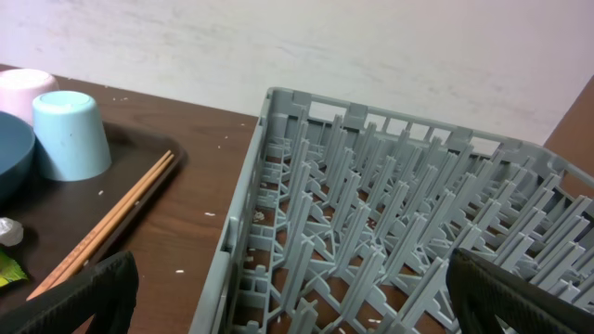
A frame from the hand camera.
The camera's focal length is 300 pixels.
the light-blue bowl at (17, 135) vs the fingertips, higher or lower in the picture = higher
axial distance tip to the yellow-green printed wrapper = 10.5 cm
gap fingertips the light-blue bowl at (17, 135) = 38.7 cm
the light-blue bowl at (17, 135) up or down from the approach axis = down
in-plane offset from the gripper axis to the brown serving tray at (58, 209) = left 24.2 cm / down 9.6 cm
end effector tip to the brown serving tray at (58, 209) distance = 31.9 cm
